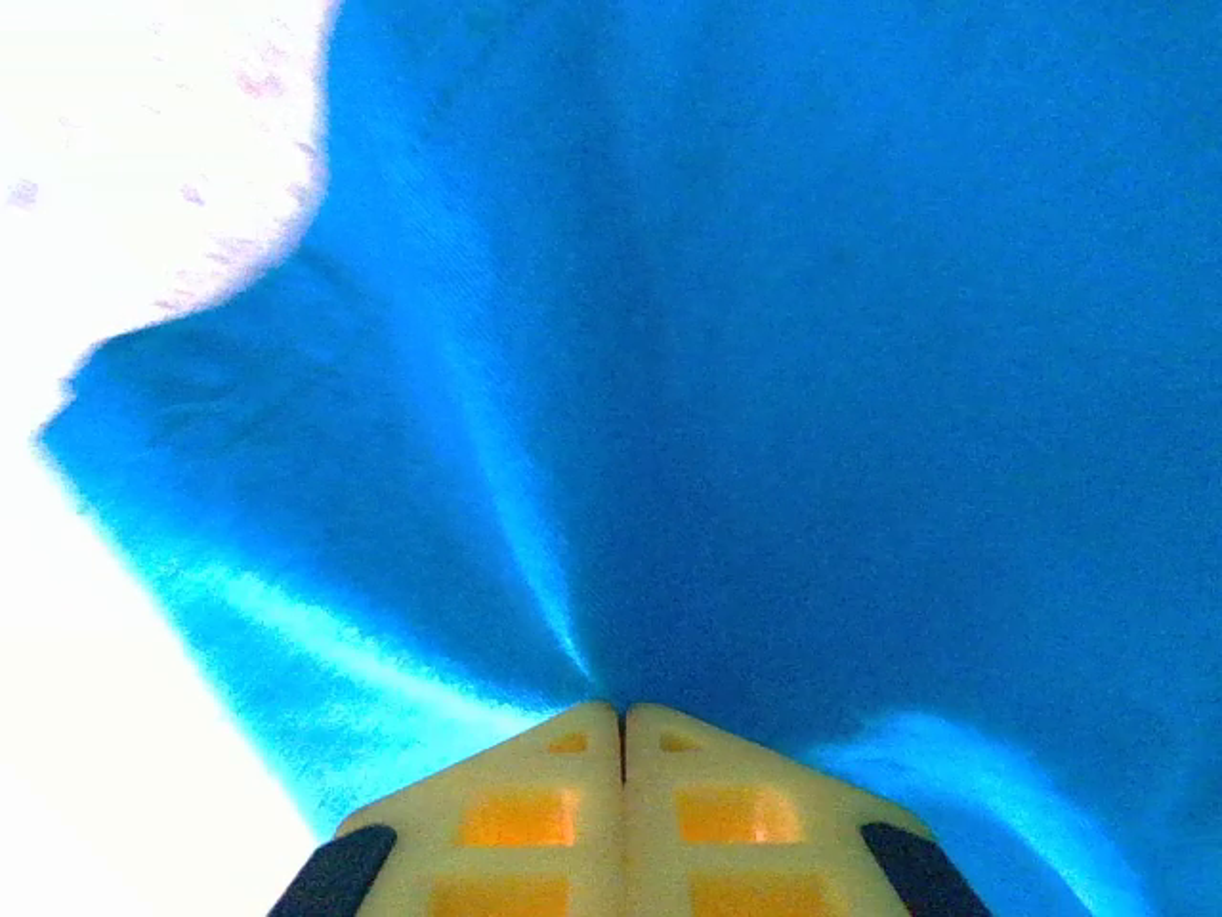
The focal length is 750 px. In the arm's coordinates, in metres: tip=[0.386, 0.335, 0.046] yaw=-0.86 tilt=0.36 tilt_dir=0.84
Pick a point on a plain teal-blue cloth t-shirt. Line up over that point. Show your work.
Plain teal-blue cloth t-shirt: pixel (764, 346)
Where the gripper would land: (630, 679)
Offset right in the picture ≈ 0.020 m
Offset up in the picture ≈ 0.050 m
Picture right, in the arm's axes = (cos(yaw), sin(yaw)) = (cos(-0.86), sin(-0.86)) = (0.652, -0.758)
Picture up, in the arm's axes = (-sin(yaw), cos(yaw)) = (0.758, 0.652)
Move = offset right * picture right + offset up * picture up = 0.020 * (0.652, -0.758) + 0.050 * (0.758, 0.652) = (0.051, 0.017) m
Target = tip + move = (0.386, 0.335) + (0.051, 0.017) = (0.437, 0.352) m
Length of the move = sqrt(0.051^2 + 0.017^2) = 0.054 m
Lined up to begin with (within 0.02 m)? 0.054 >= 0.02, so no
